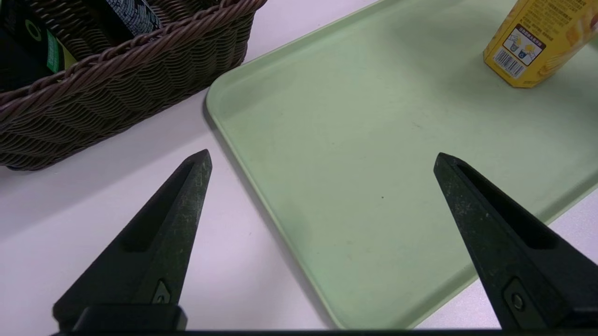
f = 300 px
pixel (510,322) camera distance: 8 cm
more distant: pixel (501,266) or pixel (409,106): pixel (409,106)
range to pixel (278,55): 31 cm
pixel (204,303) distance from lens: 23 cm
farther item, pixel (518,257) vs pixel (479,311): pixel (479,311)
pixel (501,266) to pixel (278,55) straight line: 28 cm
